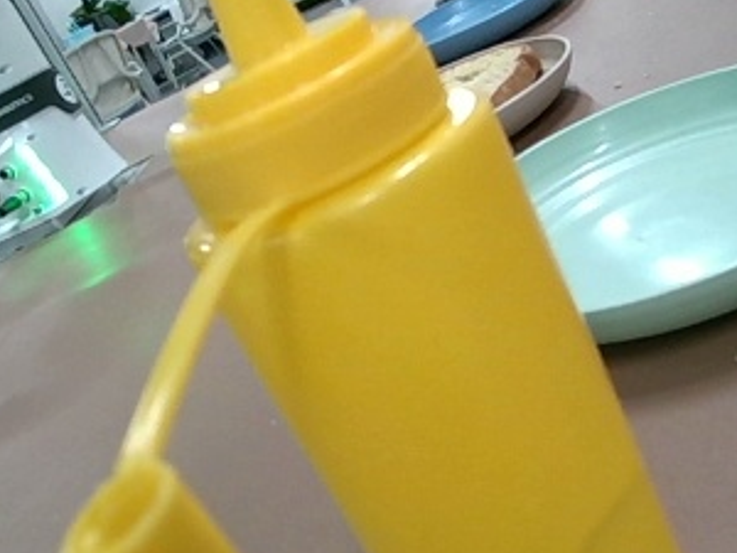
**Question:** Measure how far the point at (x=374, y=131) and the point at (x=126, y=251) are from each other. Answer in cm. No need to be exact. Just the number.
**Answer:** 69

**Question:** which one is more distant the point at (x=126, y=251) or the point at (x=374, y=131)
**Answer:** point at (x=126, y=251)

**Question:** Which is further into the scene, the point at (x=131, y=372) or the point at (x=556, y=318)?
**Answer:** point at (x=131, y=372)

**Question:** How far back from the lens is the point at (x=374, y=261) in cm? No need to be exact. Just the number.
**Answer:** 11

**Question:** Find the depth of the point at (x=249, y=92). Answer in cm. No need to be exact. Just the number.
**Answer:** 12

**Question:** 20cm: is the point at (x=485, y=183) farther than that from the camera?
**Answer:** Nope

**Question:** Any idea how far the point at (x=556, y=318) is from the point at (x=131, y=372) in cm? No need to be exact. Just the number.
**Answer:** 43

